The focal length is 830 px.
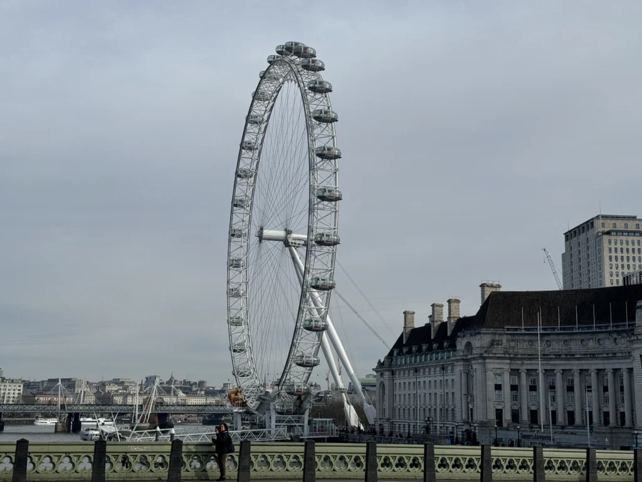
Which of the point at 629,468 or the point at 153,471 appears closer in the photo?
the point at 153,471

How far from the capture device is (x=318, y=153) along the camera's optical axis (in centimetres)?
7981

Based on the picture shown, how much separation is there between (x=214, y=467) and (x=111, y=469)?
3.70 meters

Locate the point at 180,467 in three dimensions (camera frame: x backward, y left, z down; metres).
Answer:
(-27.14, 4.56, 7.36)

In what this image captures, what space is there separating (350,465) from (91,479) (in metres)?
9.00

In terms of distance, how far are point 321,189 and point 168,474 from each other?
54471 millimetres

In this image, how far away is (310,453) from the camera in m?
27.8

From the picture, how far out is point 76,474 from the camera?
87.0ft

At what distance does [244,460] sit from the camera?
27484mm

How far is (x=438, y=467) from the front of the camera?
3091cm

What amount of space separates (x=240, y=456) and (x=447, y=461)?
26.7 ft

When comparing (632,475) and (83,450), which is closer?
(83,450)

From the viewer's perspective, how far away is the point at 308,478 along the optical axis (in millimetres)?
27500

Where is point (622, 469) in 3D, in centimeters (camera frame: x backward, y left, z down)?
(-3400, -1231, 930)

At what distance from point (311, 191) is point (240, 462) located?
53882mm

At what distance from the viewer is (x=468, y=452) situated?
103ft

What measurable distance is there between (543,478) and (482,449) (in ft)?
8.83

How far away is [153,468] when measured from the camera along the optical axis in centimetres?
2733

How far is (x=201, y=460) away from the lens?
28219mm

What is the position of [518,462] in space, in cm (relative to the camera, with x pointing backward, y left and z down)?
(-3225, -763, 858)
